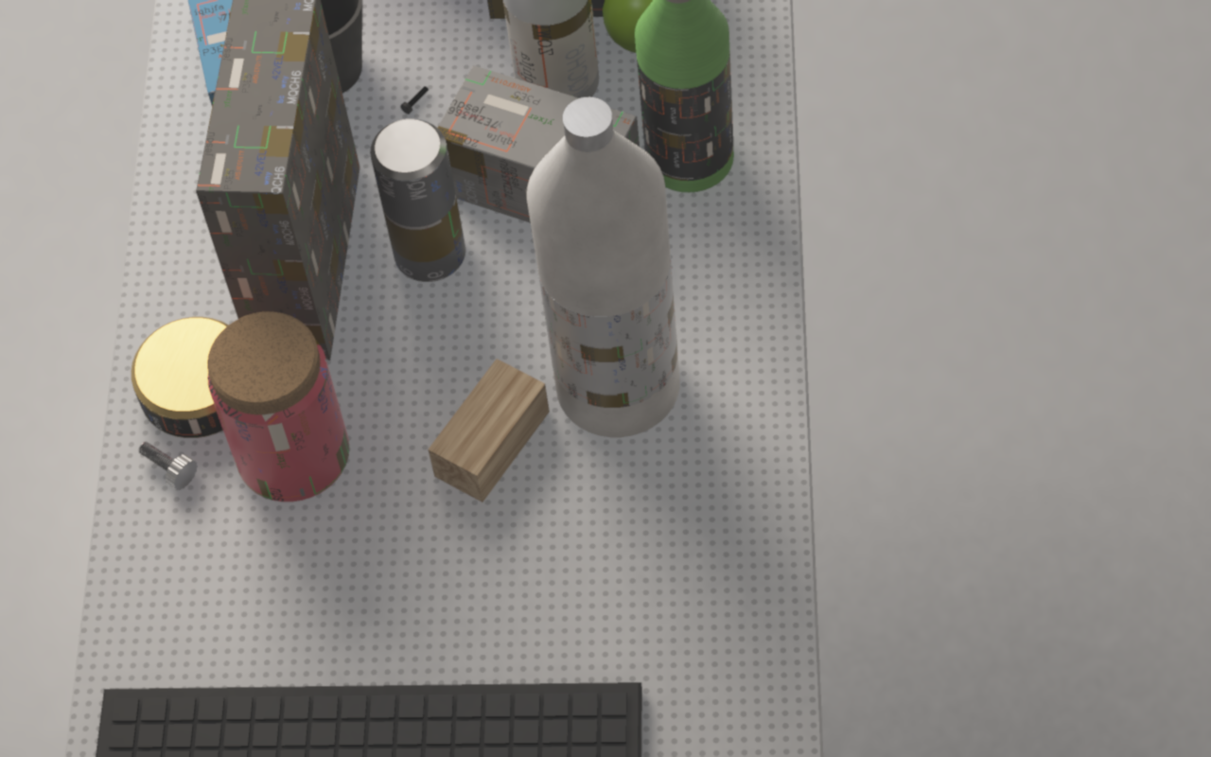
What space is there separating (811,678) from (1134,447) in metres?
1.023

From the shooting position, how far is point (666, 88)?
1.876m

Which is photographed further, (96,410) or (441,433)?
(96,410)

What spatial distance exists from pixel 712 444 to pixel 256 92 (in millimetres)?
395

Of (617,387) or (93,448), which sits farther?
(93,448)

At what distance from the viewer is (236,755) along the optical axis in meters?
1.745

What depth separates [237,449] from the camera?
1.814 metres

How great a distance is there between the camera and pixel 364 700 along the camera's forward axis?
176.0 centimetres

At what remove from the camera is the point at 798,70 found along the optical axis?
2977mm

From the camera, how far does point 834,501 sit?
2688 mm

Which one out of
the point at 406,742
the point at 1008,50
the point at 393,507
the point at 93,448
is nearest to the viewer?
the point at 406,742

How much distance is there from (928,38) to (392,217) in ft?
4.078

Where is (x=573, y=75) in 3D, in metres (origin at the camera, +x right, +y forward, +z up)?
(-0.024, 1.992, 0.225)

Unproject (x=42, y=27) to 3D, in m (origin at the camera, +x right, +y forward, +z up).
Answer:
(-0.647, 3.080, 0.403)

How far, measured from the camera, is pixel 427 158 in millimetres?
1843

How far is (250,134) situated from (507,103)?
0.775ft

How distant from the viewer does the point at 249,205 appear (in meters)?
1.761
